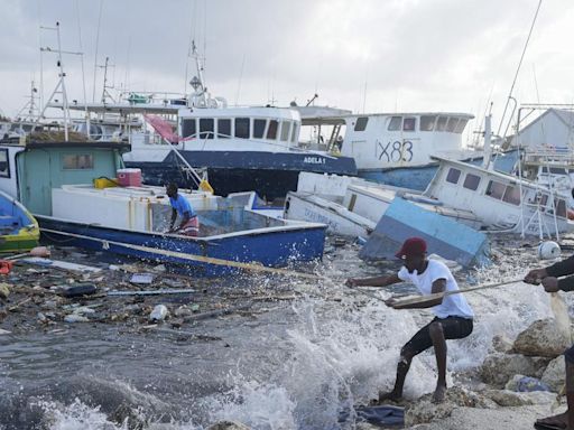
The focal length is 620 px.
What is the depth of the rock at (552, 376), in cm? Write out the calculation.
Edges: (561, 355), (550, 391)
Real size ~ 34.8 cm
Apparent size = sqrt((561 - 550)**2 + (391 - 355)**2) = 38 px
Distance = focal length * real size / apparent size = 620 * 34.8 / 38 = 567.8 cm
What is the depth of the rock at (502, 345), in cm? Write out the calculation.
Edges: (491, 343), (513, 343)
Real size ~ 24.3 cm
Apparent size = 513 - 491 = 22 px
Distance = focal length * real size / apparent size = 620 * 24.3 / 22 = 684.8 cm
